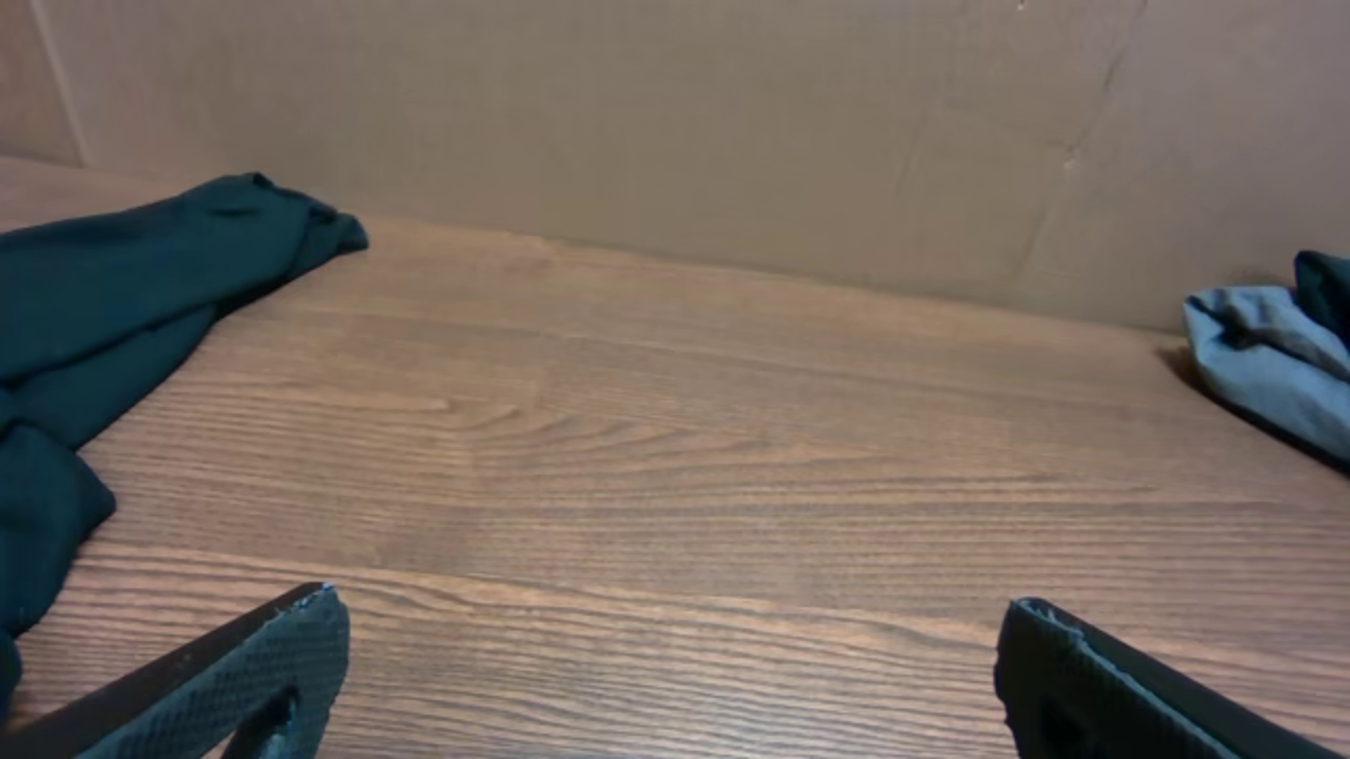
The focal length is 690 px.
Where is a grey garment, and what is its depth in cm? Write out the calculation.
Pixel: (1273, 359)
Edges: (1252, 411), (1303, 314)
Size in the image = √((1303 − 1252)² + (411 − 314)²) = 110 px
Real size ≈ 8.6 cm
Depth = focal length × real size / size in the image = 690 × 8.6 / 110 = 53.9 cm
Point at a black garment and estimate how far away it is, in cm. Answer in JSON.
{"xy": [119, 281], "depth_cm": 37.9}
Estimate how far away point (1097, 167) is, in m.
0.594
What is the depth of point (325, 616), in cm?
9.1
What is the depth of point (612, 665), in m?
0.266
